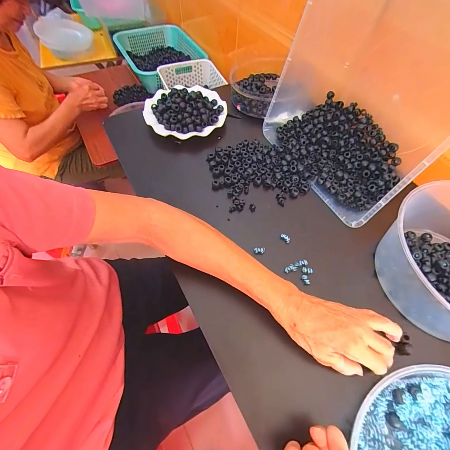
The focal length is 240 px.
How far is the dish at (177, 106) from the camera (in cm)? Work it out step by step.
Edge pixels: (142, 113), (228, 113)
Actual size ≈ 19.3 cm
Apparent size = 228 - 142 = 86 px
Distance = focal length * actual size / apparent size = 240 * 19.3 / 86 = 53.9 cm
